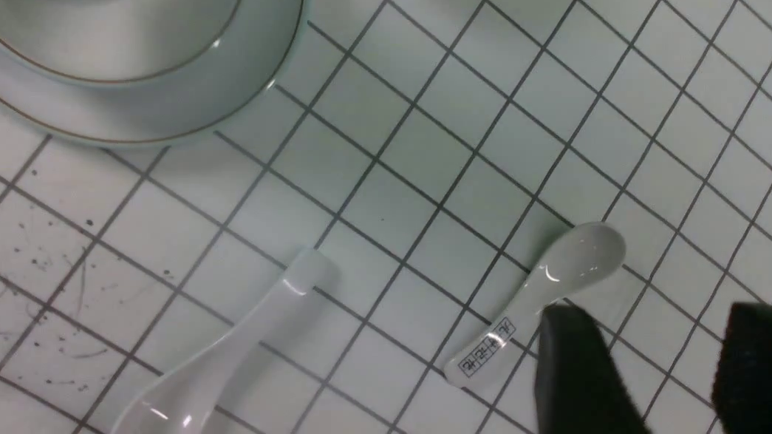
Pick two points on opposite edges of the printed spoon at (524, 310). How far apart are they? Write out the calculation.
Physical size ~ 13.2 cm
Edge pixels: (448, 380), (614, 229)
Size in pixels = sqrt((614 - 448)**2 + (380 - 229)**2) = 224 px
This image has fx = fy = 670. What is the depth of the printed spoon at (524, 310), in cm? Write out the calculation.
Distance from the camera = focal length * physical size / size in pixels = 670 * 13.2 / 224 = 39.5 cm
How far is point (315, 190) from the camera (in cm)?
37.6
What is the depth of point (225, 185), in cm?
36.2
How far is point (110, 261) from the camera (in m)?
0.34
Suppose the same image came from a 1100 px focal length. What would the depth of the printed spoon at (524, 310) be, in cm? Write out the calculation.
Distance from the camera = focal length * physical size / size in pixels = 1100 * 13.2 / 224 = 64.8 cm
